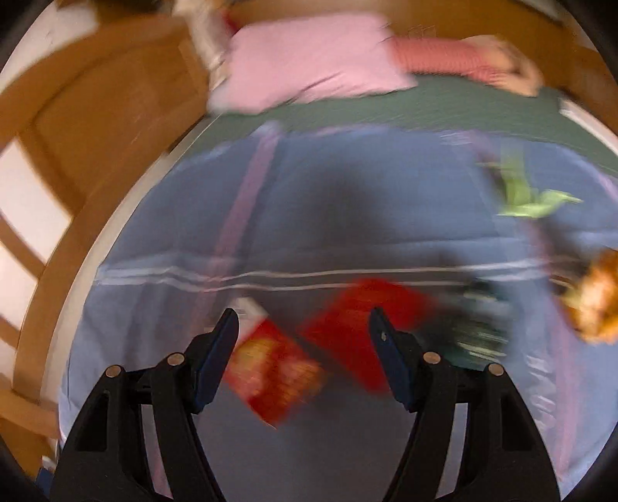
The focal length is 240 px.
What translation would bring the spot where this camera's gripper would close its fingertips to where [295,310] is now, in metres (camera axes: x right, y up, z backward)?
(-0.009, -0.011, -0.057)

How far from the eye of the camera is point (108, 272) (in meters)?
0.29

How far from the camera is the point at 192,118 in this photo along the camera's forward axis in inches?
23.75

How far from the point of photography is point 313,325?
0.16 meters

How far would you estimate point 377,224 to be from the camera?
22.0cm

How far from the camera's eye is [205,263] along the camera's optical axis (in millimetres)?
241

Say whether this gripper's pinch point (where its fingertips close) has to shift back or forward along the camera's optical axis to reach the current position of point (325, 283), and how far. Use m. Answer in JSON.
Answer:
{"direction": "forward", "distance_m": 0.065}

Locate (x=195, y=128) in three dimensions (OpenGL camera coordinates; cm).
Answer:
(-34.8, 38.9, -61.8)

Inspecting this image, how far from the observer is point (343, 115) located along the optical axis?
1.321 feet

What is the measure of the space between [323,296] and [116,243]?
39.2 cm

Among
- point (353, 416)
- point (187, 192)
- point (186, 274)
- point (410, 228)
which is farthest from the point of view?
point (187, 192)

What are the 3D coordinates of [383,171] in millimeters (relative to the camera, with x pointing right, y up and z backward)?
(94, 97, -268)

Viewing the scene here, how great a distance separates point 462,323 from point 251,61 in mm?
727

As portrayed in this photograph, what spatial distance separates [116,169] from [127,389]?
0.53 m

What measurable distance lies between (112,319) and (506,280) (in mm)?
437

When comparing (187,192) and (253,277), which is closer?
(253,277)

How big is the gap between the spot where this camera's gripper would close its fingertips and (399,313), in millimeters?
59

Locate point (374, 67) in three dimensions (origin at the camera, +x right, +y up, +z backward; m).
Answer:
(0.177, 0.475, -0.459)

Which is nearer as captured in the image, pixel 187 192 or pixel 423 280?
pixel 423 280

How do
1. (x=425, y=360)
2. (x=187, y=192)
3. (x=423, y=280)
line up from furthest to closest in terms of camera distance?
1. (x=187, y=192)
2. (x=423, y=280)
3. (x=425, y=360)

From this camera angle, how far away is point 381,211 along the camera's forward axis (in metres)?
0.23

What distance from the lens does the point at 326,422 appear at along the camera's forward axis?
0.13m

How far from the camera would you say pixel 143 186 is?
451 mm

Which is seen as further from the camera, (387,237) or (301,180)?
(301,180)

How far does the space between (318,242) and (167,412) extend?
0.19m

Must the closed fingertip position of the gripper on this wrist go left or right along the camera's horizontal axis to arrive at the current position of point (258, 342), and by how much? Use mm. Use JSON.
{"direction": "left", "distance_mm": 32}

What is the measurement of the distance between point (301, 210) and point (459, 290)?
0.18m
